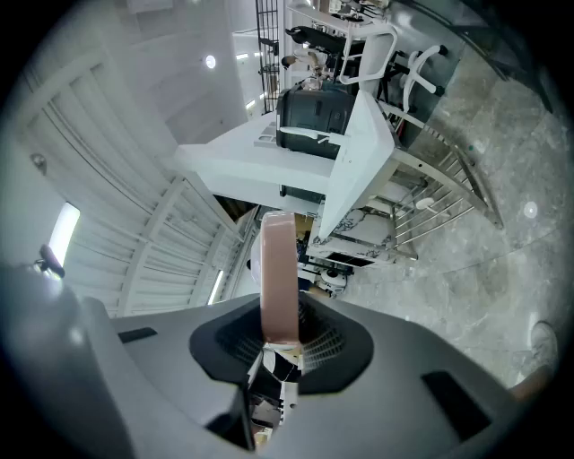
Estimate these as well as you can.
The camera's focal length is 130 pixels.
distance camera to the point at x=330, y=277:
202 cm.
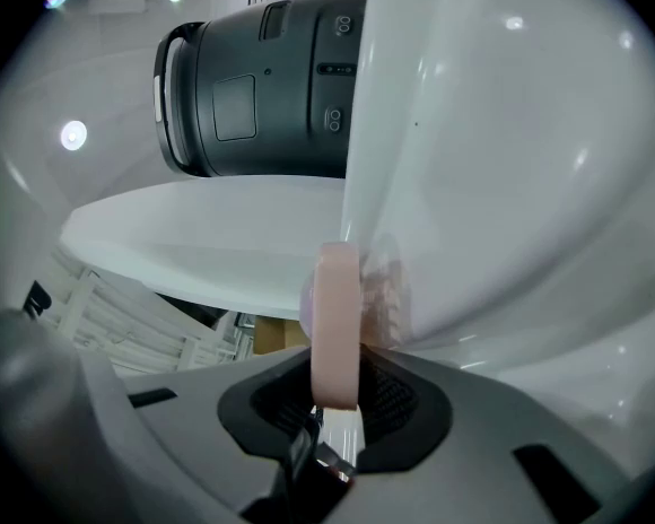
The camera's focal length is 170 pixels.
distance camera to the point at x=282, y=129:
34 cm.
